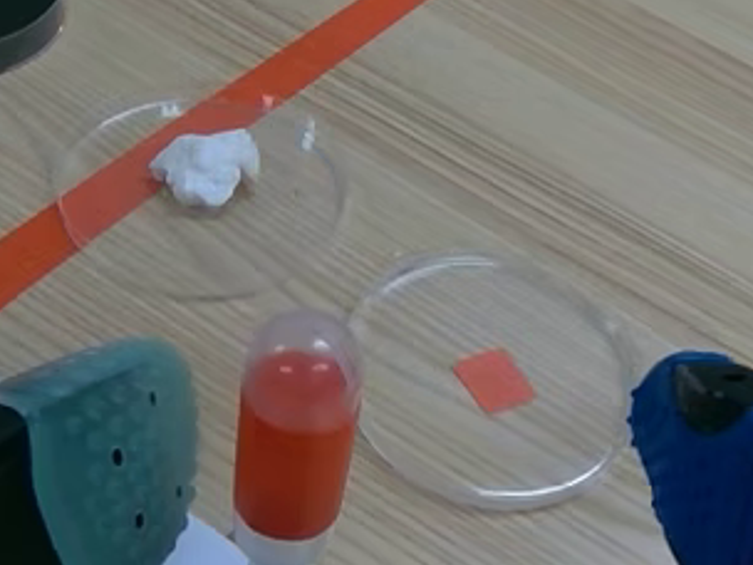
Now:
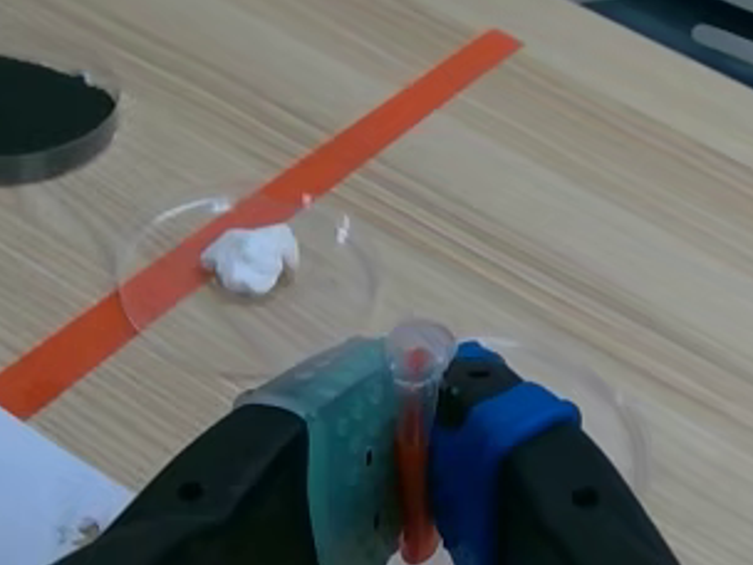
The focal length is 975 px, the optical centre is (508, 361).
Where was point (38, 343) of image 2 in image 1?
out of view
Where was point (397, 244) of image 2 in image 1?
[369, 152]
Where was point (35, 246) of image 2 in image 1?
out of view
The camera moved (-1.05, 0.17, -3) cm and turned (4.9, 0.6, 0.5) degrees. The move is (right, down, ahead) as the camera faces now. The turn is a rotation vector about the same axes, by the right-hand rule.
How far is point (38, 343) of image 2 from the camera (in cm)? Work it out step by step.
Same point in image 1: out of view, so can't triangulate
Depth by eye ≈ 31.4 cm
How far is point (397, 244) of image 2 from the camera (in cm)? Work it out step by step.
Same point in image 1: (369, 152)
Lens distortion: small
With the camera's turn undone = (369, 152) rotated by (-4.9, -0.6, -0.5) degrees = (359, 239)
Parallax in x = 359 − 397 = -38 px
Pixels from centre = 359 − 508 = -149 px
Depth = (focal length × move right − pixels from centre × move ahead) / parallax = (975 × (-1.05) − (-149) × (-3)) / (-38) = (-1023.75 − 447) / (-38) = -1470.75 / (-38) = 38.7 cm
